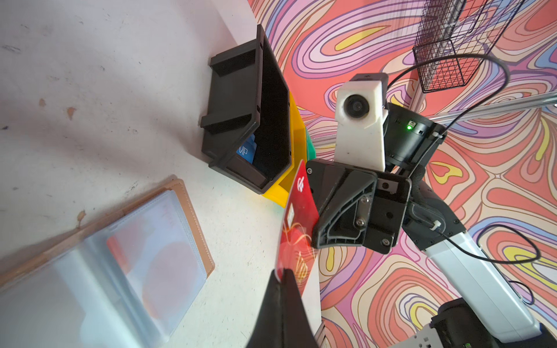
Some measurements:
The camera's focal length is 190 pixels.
Input: Any idea how far the black bin located at (241, 99) is from the pale card located at (168, 271)? Tell me briefly.
Output: 6.8 inches
Input: Find out if the pale card located at (168, 271) is farther than 8 inches from the camera
Output: no
Input: What's the z-distance of the spot at (397, 179) from the camera? Tell me briefly.
Output: Maybe 7.0 inches.
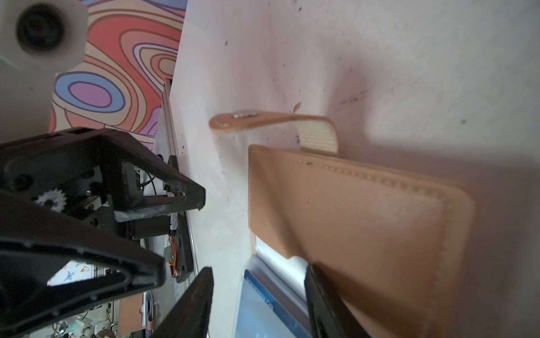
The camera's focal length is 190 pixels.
Input: Any idea how far the spot at (136, 87) is from the spot at (59, 251)? Tell me briefly.
Output: 19.3 inches
Input: Find out if the spot at (69, 230) is farther than 1 inch from the camera
Output: yes
Input: What's the z-distance of the spot at (233, 285) from the camera? Tell me briefly.
Output: Maybe 6.9 inches.
